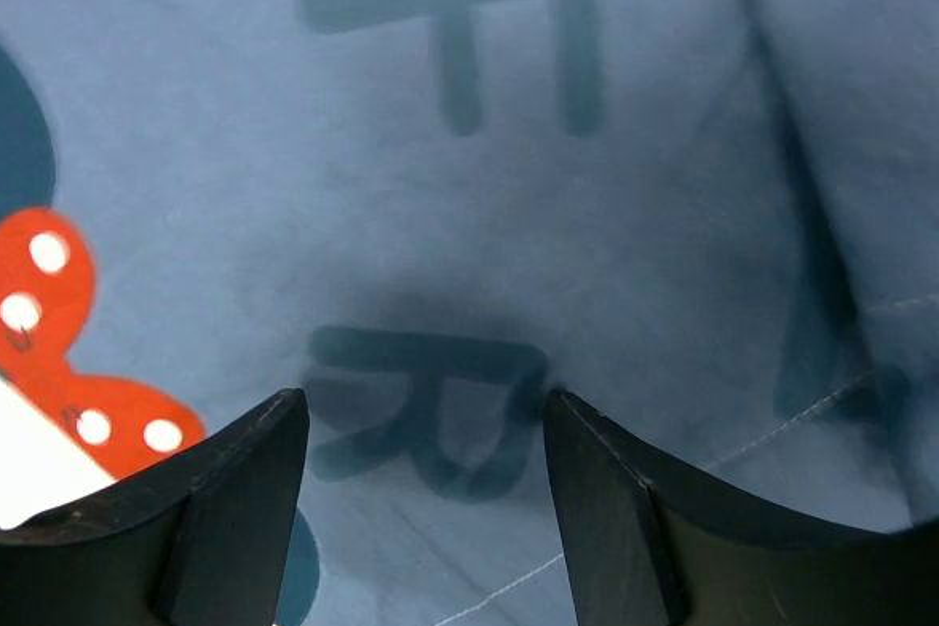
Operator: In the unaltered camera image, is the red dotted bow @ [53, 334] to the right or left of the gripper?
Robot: left
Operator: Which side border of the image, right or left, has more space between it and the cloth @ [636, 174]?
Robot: left
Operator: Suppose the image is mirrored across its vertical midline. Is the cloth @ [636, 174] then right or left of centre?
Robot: left
